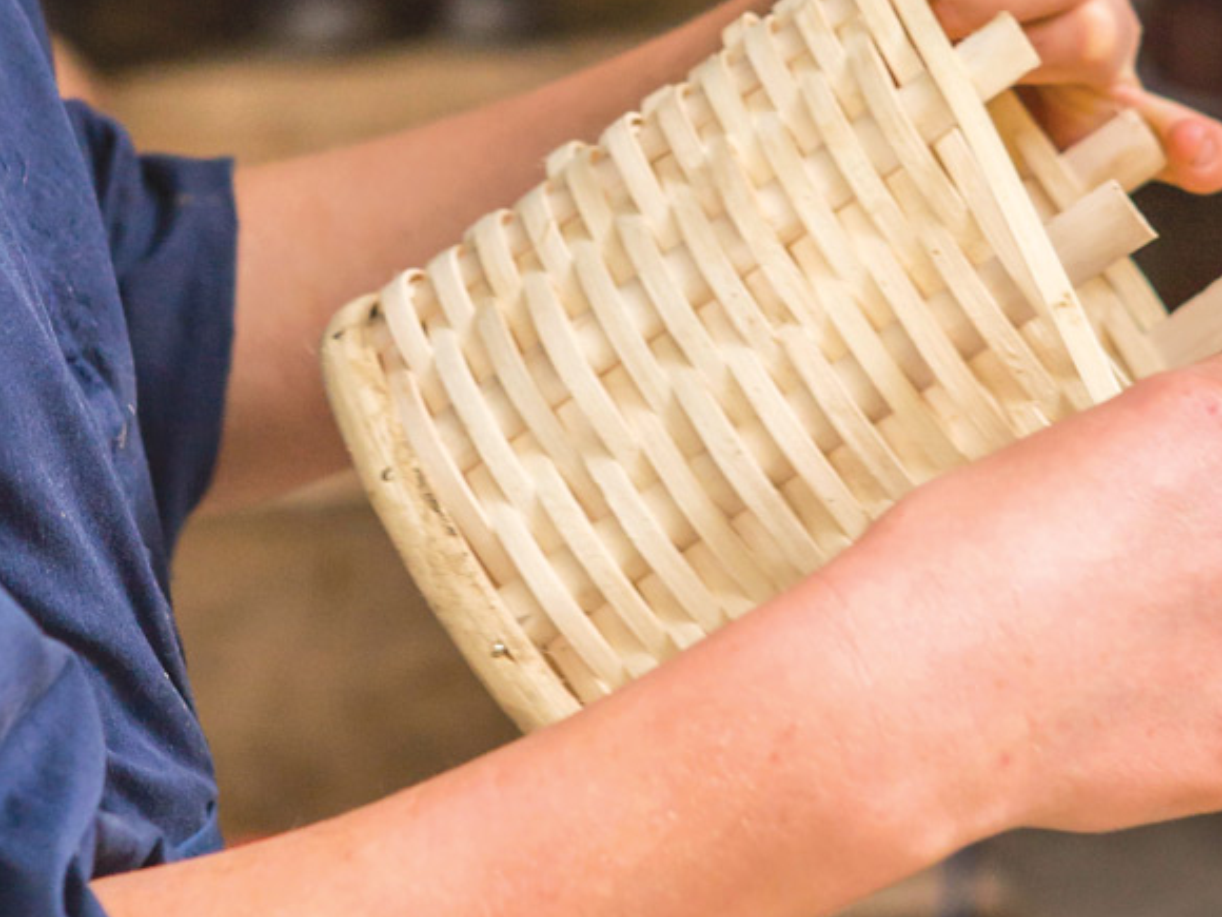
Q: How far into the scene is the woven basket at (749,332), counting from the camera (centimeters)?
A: 46.7 cm, roughly.
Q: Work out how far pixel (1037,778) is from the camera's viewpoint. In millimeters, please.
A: Depth: 416 mm.
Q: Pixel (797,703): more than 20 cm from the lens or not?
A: yes
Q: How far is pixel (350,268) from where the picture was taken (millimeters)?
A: The camera is 596 mm from pixel (350,268).
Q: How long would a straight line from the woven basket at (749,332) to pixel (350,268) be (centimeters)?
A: That's roughly 15.3 cm.
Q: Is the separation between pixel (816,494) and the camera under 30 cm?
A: no
